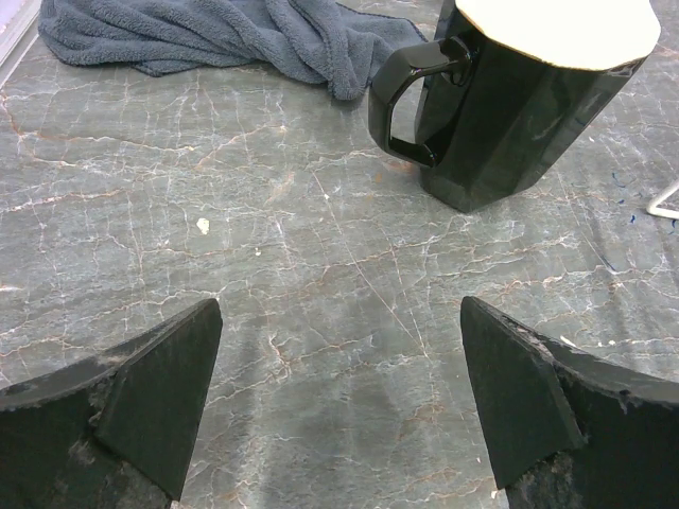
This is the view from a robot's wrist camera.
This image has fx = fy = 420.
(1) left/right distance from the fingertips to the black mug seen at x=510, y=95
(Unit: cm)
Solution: Right by 7.0 cm
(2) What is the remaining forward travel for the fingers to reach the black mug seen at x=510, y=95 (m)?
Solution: 0.076 m
